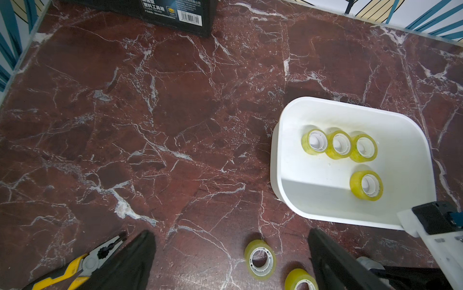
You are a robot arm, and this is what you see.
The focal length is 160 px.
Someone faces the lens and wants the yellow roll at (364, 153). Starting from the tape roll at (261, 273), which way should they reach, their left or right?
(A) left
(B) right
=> A
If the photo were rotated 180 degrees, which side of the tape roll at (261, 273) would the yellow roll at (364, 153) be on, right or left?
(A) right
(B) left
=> B
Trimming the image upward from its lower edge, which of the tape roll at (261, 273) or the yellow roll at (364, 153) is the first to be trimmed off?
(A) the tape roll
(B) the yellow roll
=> A
